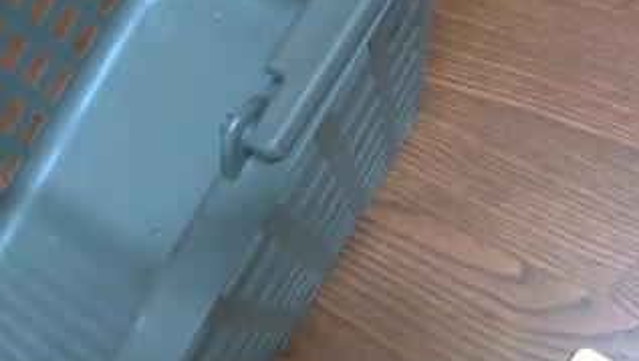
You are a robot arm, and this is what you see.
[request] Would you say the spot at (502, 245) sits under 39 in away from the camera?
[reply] Yes.
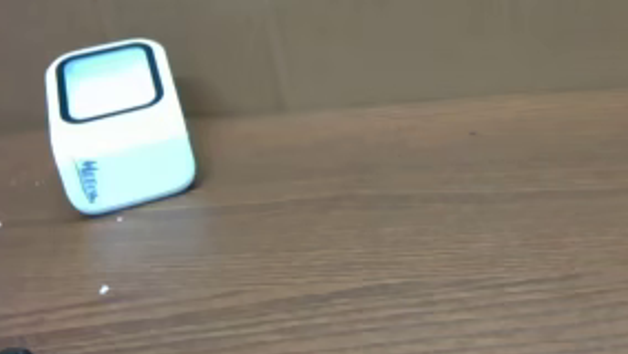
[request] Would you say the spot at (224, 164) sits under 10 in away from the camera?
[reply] No.
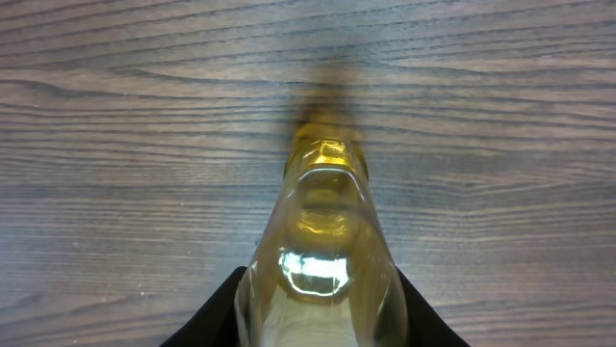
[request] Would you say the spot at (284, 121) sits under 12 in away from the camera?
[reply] Yes.
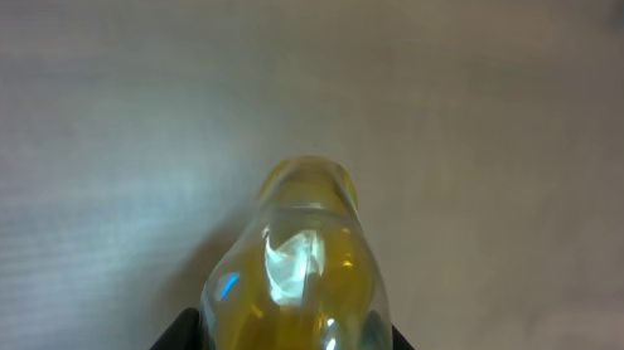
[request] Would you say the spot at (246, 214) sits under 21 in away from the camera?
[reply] Yes.
